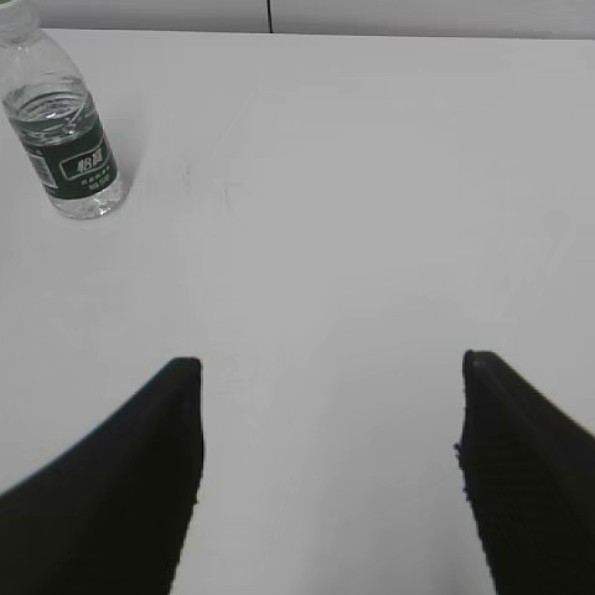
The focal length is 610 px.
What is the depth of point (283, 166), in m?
0.54
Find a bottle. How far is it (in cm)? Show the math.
Pixel: (63, 138)
Endpoints: (10, 123), (85, 84)
Span in the image = sqrt((85 - 10)^2 + (123 - 84)^2) = 85 px
True span ≈ 5.6 cm
Distance = focal length * true span / span in the image = 610 * 5.6 / 85 = 40.2 cm
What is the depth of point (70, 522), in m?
0.07
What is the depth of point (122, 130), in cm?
56.6
